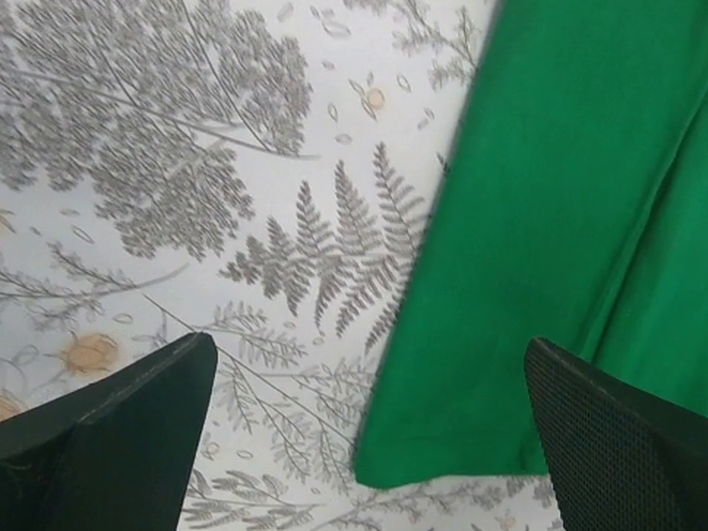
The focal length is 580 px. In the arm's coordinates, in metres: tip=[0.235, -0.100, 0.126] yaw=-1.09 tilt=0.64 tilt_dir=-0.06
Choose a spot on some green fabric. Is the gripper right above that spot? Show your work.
Green fabric: pixel (660, 103)
Going straight down, the gripper lands at: (275, 236)
Error right in the picture ≈ 0.188 m
Error up in the picture ≈ 0.054 m
Picture right, in the arm's axes = (cos(yaw), sin(yaw)) = (cos(-1.09), sin(-1.09)) = (0.462, -0.887)
Picture up, in the arm's axes = (-sin(yaw), cos(yaw)) = (0.887, 0.462)
Move = error right × picture right + error up × picture up = 0.188 × (0.462, -0.887) + 0.054 × (0.887, 0.462) = (0.135, -0.142) m
Target = tip + move = (0.235, -0.100) + (0.135, -0.142) = (0.370, -0.242) m
Length of the move = √(0.135² + (-0.142)²) = 0.196 m
Lined up (within 0.02 m)? 0.196 ≥ 0.02, so no
